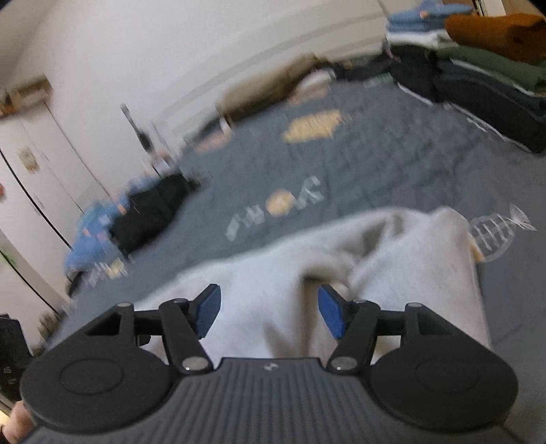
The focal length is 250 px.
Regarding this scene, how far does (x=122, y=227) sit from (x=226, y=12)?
1.497 m

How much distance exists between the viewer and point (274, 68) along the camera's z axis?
1377 mm

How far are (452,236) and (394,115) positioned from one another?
1.631 feet

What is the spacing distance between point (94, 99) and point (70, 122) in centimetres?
41.3

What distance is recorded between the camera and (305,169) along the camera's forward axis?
1.784ft

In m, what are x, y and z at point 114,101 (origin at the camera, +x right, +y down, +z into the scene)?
(-1.282, -1.047, 1.605)

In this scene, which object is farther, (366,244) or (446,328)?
(366,244)

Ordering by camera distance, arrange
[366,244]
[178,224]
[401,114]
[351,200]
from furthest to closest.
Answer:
[178,224] → [401,114] → [351,200] → [366,244]

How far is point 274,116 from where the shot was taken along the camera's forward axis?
108.1cm

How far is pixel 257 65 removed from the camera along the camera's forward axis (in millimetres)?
1380

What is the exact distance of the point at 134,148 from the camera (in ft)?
6.141

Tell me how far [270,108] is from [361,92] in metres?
0.550

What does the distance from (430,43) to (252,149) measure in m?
0.654

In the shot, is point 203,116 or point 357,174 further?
point 203,116

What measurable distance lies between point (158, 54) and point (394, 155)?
179.7cm

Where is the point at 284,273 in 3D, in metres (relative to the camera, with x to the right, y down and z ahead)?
(0.012, 0.039, 0.220)

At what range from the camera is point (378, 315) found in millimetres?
83

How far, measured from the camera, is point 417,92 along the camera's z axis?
1.882 feet

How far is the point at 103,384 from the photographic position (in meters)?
0.042

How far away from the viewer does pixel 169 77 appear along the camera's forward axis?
4.873 ft

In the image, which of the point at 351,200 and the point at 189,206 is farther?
the point at 189,206

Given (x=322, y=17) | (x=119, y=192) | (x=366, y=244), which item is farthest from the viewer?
(x=119, y=192)

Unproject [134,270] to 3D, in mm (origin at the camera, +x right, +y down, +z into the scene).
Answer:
(-352, 107, 588)
